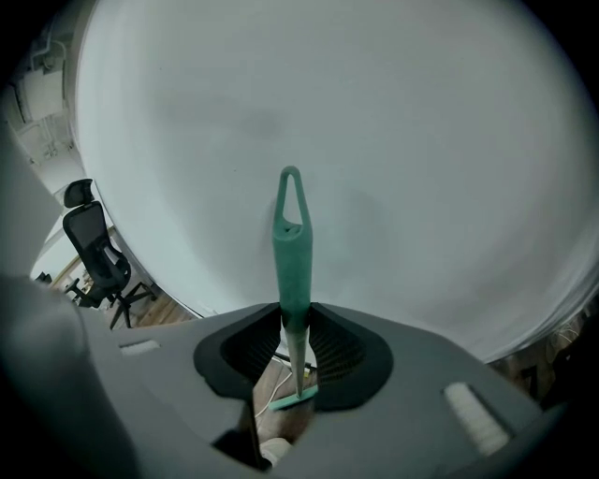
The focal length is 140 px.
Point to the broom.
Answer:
[292, 244]

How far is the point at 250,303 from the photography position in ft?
0.664

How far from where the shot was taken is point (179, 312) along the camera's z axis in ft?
2.473

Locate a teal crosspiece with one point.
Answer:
(294, 398)
